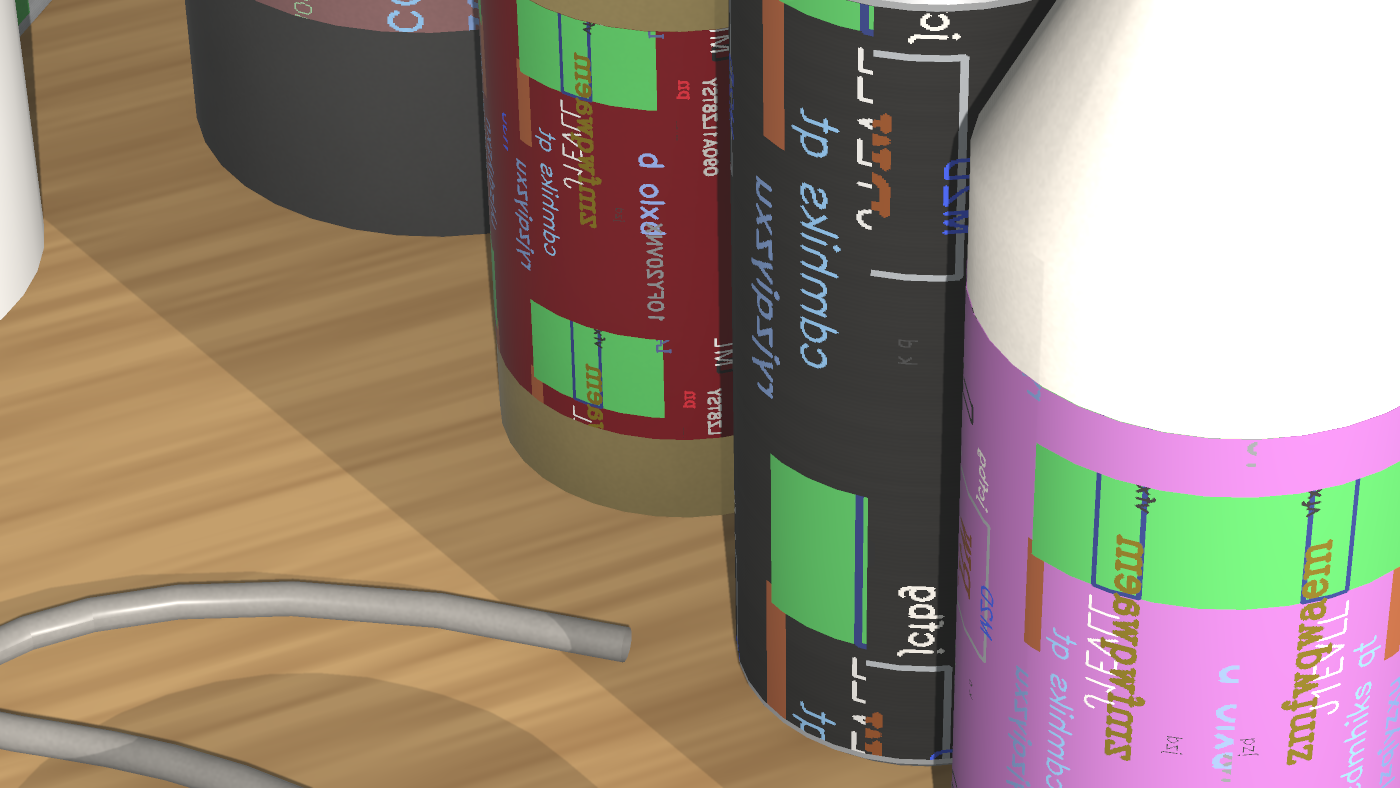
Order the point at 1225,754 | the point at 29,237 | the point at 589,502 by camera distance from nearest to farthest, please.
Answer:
the point at 1225,754
the point at 589,502
the point at 29,237

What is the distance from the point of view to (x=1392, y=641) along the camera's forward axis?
0.54 m

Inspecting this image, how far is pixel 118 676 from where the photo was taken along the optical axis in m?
0.64

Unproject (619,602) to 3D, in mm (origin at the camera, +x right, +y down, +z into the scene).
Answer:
(-12, 31, 653)

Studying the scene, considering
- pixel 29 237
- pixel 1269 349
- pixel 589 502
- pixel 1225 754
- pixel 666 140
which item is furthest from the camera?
pixel 29 237

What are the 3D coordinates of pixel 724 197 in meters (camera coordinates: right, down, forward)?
(0.004, -0.028, 0.633)

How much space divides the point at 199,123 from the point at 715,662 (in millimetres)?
165

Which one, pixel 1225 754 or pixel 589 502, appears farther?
pixel 589 502

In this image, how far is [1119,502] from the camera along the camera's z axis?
51.9cm

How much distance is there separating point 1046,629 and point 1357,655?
0.124ft

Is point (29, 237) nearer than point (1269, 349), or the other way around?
point (1269, 349)

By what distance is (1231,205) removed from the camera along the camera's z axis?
496 millimetres

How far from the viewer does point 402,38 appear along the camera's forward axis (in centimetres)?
70.4

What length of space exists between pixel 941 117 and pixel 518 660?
130 mm

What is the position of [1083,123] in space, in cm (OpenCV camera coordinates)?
(4.4, -3.1, 50.3)

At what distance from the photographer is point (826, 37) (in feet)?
1.80

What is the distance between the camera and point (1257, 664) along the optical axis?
0.53 metres

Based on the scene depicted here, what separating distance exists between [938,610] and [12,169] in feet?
0.61

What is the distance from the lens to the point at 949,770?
2.045 ft

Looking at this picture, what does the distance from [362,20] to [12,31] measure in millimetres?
55

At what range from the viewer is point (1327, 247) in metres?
0.50

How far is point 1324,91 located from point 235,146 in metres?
0.28

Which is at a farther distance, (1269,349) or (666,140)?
(666,140)
